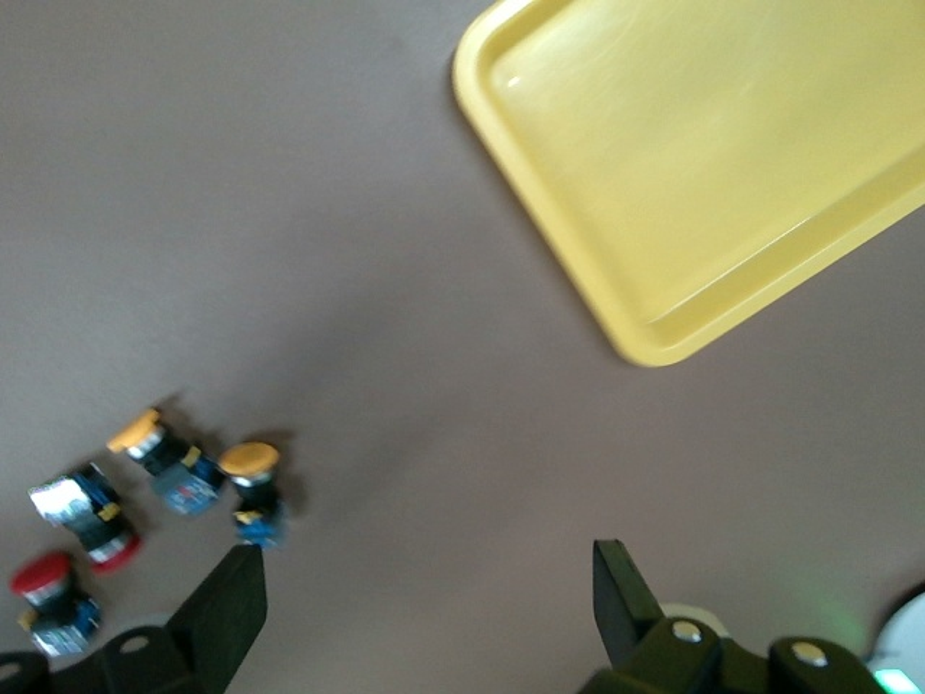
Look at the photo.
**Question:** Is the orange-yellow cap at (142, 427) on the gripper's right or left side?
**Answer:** Pretty sure it's left.

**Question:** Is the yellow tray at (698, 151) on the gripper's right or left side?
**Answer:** Pretty sure it's right.

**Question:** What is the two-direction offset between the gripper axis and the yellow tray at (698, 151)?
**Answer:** Aligning the claw with the yellow tray at (698, 151) in the gripper's own frame takes 0.173 m right and 0.169 m up.

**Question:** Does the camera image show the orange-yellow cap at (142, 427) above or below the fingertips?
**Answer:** In the camera image, the orange-yellow cap at (142, 427) is above the fingertips.

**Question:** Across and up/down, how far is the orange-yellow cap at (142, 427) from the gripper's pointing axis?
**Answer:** The gripper should go 0.216 m left and 0.022 m down.

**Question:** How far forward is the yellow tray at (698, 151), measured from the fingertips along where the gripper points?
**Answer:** Something like 0.238 m.

